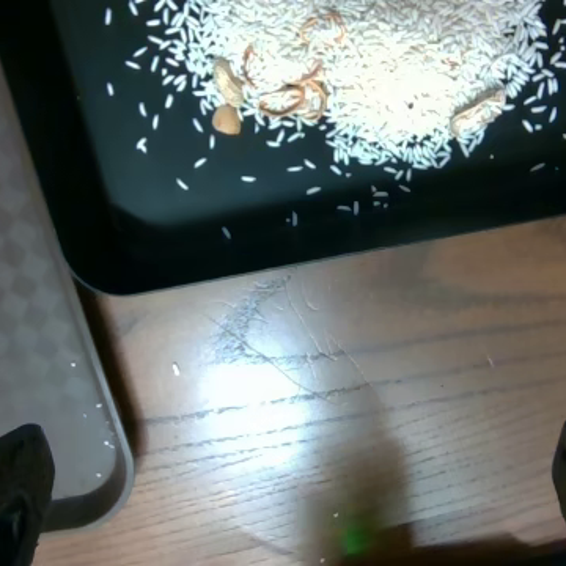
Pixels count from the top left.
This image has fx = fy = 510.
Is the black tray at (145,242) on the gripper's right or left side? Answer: Left.
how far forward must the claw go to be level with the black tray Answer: 0.169 metres.
